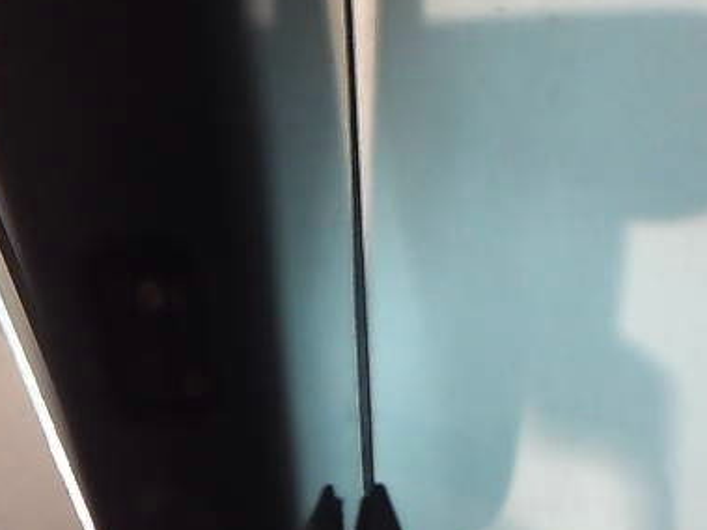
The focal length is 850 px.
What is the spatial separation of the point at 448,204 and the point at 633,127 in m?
0.03

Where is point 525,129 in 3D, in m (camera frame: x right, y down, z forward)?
(0.023, -0.018, 0.111)

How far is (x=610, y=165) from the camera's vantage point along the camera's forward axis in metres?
0.11

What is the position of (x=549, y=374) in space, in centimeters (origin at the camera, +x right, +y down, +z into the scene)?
(3.0, 1.6, 12.8)

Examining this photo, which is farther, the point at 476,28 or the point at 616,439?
the point at 616,439

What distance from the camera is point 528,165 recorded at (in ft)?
0.37

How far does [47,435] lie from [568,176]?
11.4 cm

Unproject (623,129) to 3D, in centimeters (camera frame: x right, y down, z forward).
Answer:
(3.4, -1.7, 10.4)

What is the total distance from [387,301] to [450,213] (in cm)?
2.2

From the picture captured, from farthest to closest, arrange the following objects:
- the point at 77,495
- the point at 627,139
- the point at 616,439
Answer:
the point at 77,495 > the point at 616,439 > the point at 627,139

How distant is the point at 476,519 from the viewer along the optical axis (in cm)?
15.2

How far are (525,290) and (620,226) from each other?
0.02 m

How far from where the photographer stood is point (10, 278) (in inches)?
5.98

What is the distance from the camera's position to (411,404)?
14.7 cm

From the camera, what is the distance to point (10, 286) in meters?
0.15

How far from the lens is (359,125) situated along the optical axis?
124 millimetres

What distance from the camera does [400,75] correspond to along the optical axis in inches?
4.61

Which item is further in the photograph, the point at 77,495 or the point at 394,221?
the point at 77,495

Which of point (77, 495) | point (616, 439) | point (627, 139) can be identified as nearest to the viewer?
point (627, 139)

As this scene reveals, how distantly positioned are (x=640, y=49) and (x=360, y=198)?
0.05 meters

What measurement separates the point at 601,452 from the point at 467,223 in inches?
1.63

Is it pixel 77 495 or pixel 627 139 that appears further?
pixel 77 495

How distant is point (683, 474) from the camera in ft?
0.41
